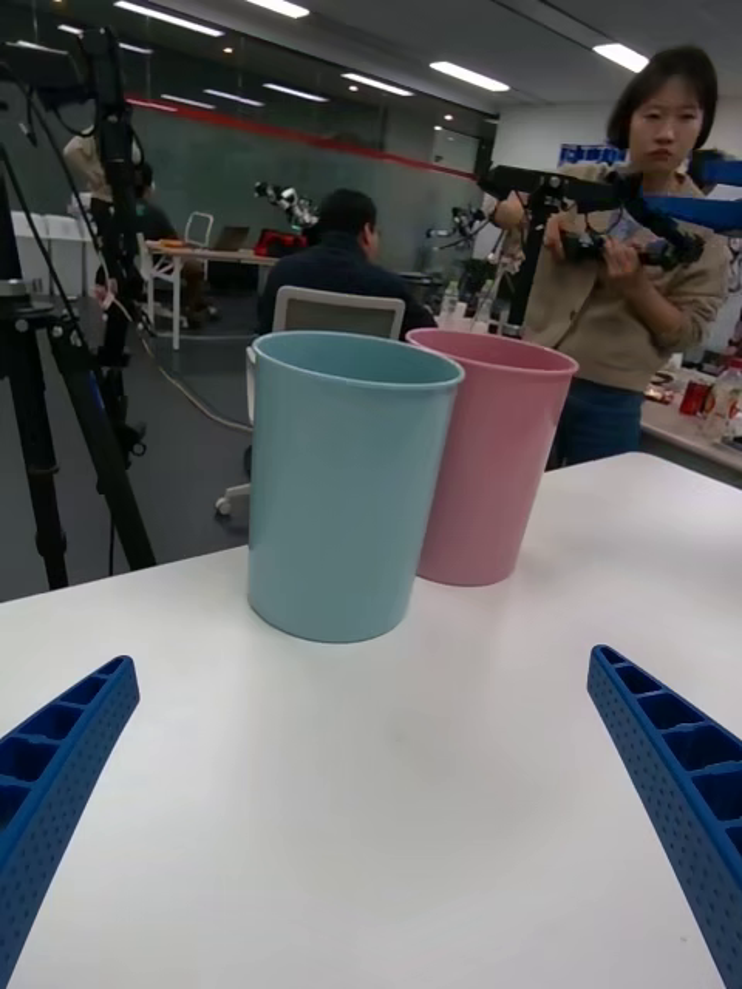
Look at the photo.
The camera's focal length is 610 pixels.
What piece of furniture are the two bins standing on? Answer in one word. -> table
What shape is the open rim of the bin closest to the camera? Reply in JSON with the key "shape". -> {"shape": "round"}
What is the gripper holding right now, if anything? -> nothing, it's empty
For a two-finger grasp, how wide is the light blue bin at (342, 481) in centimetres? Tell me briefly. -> Close to 13.4 cm.
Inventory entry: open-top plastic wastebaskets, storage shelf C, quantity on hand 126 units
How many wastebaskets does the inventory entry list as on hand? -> 126 units
